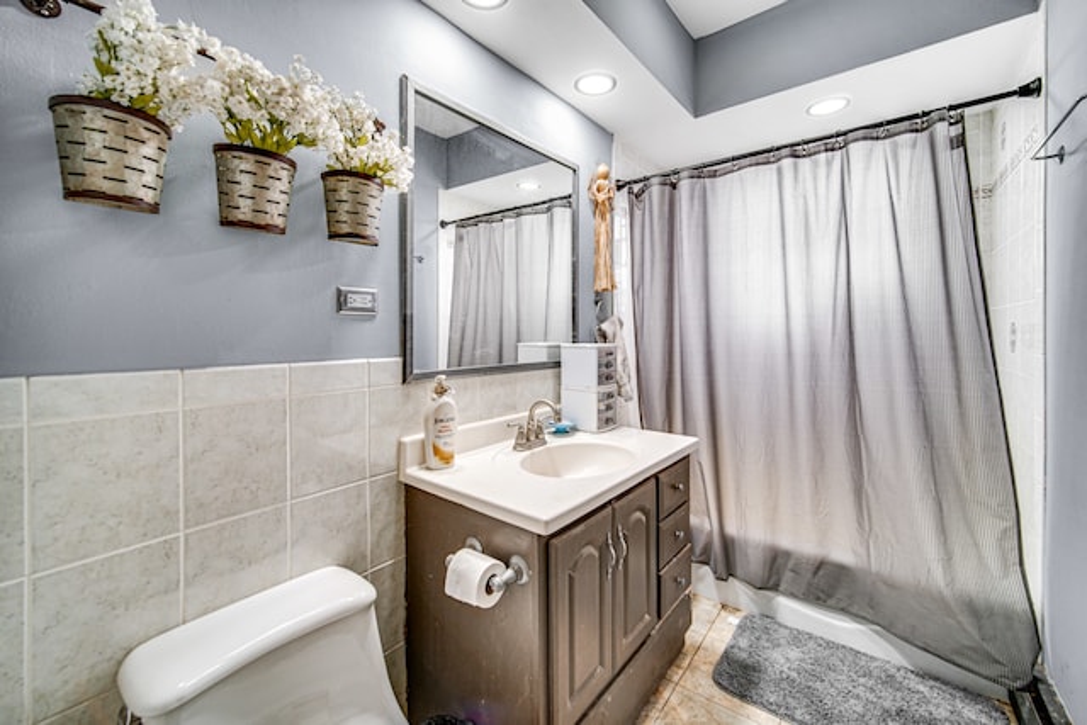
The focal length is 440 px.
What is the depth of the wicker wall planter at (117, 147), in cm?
67.9
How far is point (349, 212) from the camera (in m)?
1.037
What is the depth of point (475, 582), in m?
0.990
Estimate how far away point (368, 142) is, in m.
1.017
